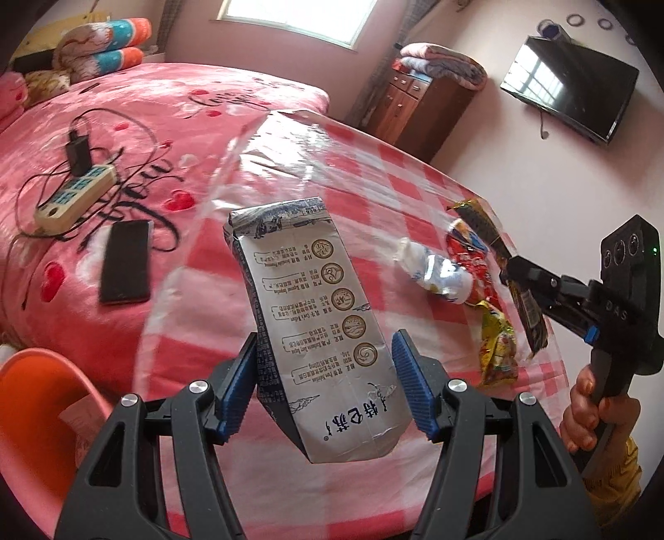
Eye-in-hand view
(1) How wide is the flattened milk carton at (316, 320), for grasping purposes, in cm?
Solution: My estimate is 6 cm.
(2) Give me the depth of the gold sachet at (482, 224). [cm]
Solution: It's 16 cm away.
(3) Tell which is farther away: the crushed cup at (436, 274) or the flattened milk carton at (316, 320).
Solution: The crushed cup.
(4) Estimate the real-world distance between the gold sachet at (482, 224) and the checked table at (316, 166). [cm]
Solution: About 24 cm, straight-line.
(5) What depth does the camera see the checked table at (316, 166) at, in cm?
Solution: The depth is 33 cm.
